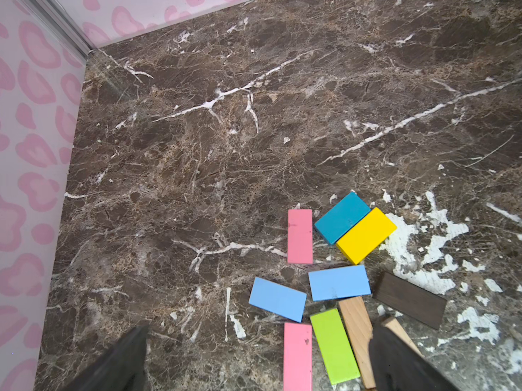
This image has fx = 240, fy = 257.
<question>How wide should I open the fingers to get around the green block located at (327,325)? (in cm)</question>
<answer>2.9 centimeters</answer>
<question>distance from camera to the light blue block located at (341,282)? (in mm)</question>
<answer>253 millimeters</answer>
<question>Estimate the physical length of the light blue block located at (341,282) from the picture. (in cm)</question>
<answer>6.0 centimeters</answer>
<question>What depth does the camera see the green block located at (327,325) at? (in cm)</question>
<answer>24.4 centimeters</answer>
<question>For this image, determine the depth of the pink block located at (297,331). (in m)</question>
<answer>0.248 meters</answer>
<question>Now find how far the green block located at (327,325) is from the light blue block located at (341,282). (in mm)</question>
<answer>43 millimeters</answer>
